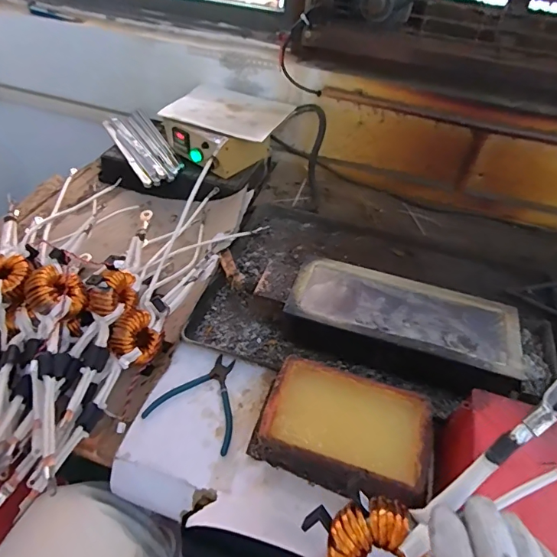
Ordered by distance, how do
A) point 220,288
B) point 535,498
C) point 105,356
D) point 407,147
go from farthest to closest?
point 407,147 → point 220,288 → point 105,356 → point 535,498

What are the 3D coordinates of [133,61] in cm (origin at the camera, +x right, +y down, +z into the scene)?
(-39.0, -58.4, 118.3)

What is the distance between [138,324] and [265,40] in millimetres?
784

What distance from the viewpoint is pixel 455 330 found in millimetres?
649

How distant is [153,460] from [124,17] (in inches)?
42.47

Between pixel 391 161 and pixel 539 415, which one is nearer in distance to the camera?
pixel 539 415

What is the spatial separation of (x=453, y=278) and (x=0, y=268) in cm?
77.1

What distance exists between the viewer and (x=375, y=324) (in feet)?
2.126

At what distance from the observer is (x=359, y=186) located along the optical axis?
3.540 feet

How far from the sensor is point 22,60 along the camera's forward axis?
1313 millimetres

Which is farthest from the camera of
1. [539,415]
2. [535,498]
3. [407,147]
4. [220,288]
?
[407,147]

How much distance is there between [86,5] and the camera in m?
1.120

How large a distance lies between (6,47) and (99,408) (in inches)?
48.26

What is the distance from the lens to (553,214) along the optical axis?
101.2 centimetres

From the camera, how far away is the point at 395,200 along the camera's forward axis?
3.441 feet

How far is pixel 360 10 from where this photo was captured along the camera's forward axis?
0.917m

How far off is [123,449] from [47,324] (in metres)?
0.199

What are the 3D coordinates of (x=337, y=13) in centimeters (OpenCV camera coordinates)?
(12.1, -54.3, 90.0)

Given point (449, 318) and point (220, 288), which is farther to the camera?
point (220, 288)

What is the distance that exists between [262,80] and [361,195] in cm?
36.6

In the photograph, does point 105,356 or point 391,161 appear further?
point 391,161

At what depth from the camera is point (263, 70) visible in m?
1.034

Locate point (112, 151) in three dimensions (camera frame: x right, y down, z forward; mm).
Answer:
(-390, -297, 1030)
